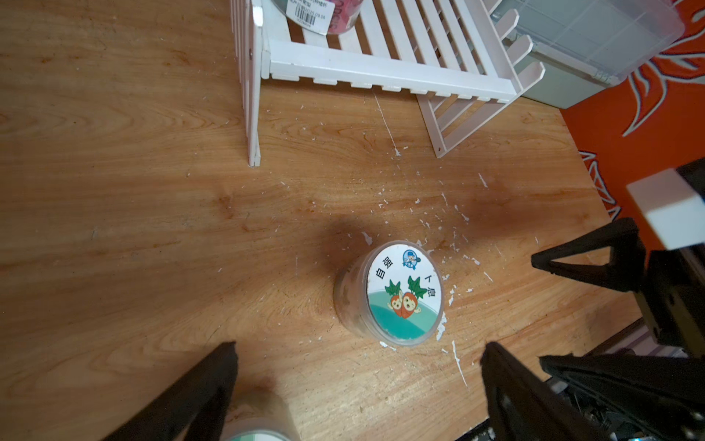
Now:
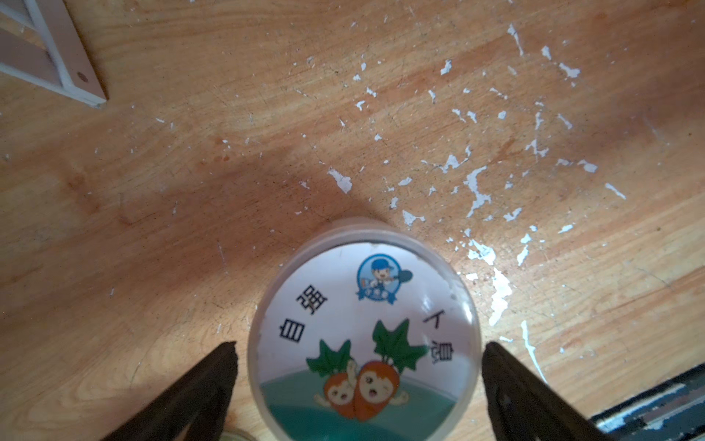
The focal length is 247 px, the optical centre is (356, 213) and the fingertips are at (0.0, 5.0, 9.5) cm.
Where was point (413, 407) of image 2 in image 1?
[422, 315]
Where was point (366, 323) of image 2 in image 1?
[405, 276]
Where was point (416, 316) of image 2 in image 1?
[422, 276]
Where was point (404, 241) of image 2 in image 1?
[417, 249]
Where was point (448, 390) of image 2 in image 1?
[434, 309]
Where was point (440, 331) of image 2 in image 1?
[430, 283]
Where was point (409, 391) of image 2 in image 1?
[421, 307]
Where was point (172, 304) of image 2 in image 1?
[257, 287]
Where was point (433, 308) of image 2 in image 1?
[428, 274]
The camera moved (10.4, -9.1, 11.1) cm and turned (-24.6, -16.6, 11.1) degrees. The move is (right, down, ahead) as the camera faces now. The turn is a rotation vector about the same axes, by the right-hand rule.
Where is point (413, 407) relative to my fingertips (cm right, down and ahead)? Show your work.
Match in image 1: (422, 315)
Lens distortion: small
Corrected for the turn = (422, 315) rotated by (24.6, 16.6, -11.1) degrees = (510, 187)
Disparity in y = 187 - 407 = -220 px
Pixels from centre = 187 - 213 = -26 px
Depth = (focal length × move down - pixels from centre × move ahead) / disparity = (247 × (-9.1) - (-26) × 11.1) / (-220) = (-2247.7 - (-288.6)) / (-220) = -1959.1 / (-220) = 8.9 cm
Right of the camera ≈ 2.1 cm
Down from the camera ≈ 6.6 cm
Offset = (right, down, depth) - fingertips = (2.1, 6.6, 8.9) - (0.0, 5.0, 9.5) = (2.1, 1.6, -0.6) cm
Would closing now pinch that exact spot? maybe
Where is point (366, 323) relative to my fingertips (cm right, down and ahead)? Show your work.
Match in image 1: (405, 276)
Lens distortion: small
Corrected for the turn = (405, 276) rotated by (24.6, 16.6, -11.1) degrees = (488, 150)
Disparity in y = 150 - 323 = -173 px
Pixels from centre = 150 - 213 = -63 px
Depth = (focal length × move down - pixels from centre × move ahead) / disparity = (247 × (-9.1) - (-63) × 11.1) / (-173) = (-2247.7 - (-699.3)) / (-173) = -1548.4 / (-173) = 9.0 cm
Right of the camera ≈ 0.4 cm
Down from the camera ≈ 3.7 cm
Offset = (right, down, depth) - fingertips = (0.4, 3.7, 9.0) - (0.0, 5.0, 9.5) = (0.4, -1.3, -0.5) cm
Would closing now pinch that exact spot? maybe
